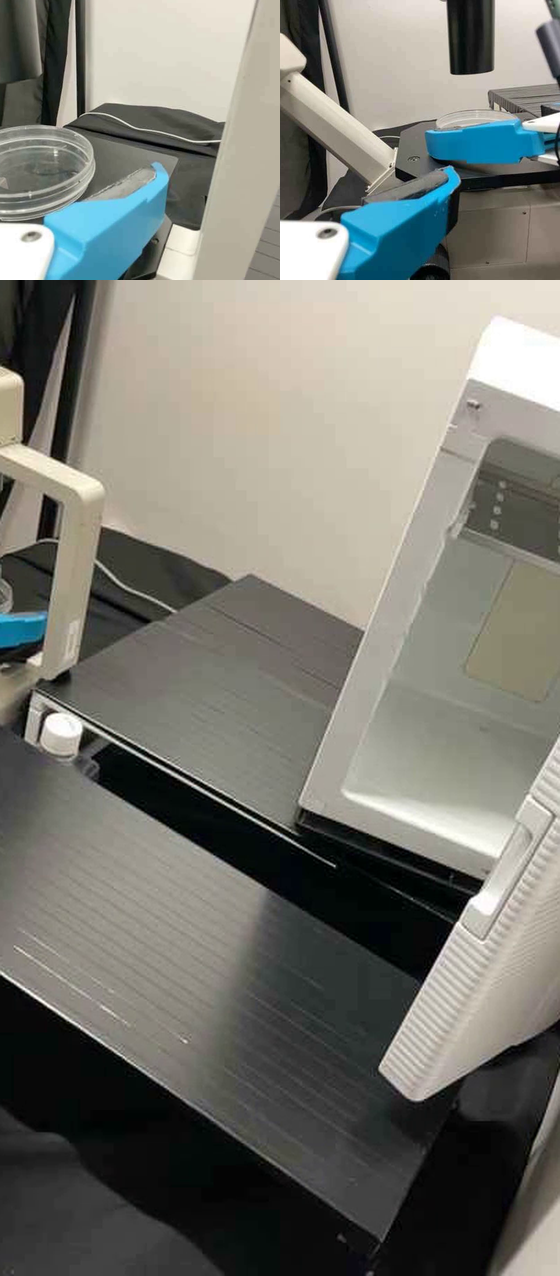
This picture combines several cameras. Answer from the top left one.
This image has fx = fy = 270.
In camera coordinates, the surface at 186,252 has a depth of 16.2cm.
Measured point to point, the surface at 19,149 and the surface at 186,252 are 13.7cm apart.
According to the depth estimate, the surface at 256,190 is 10.9cm from the camera.
